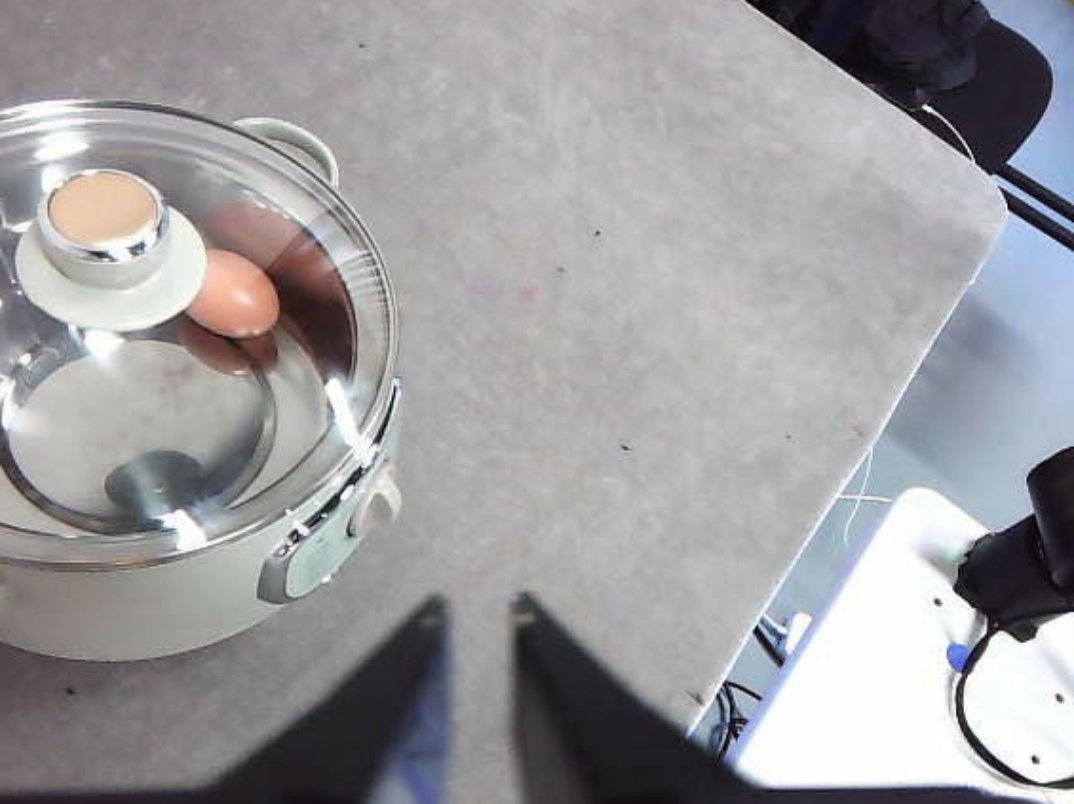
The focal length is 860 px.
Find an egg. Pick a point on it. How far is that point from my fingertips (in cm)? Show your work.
Where the fingertips would meet: pixel (479, 622), depth ≈ 13.3 cm
Egg: pixel (234, 305), depth ≈ 45.0 cm
Ahead = object depth − fingertip depth = 45.0 − 13.3 = 31.7 cm
Right of the fingertips ≈ -12.8 cm
Down from the fingertips ≈ -10.2 cm
Total distance = √(ahead² + right² + down²) = √(31.7² + (-12.8)² + (-10.2)²) = 35.7 cm
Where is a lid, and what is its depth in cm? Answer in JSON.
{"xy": [54, 419], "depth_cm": 44.5}
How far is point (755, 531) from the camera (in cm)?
55.2
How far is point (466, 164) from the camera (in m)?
0.652
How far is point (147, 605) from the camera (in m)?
0.342
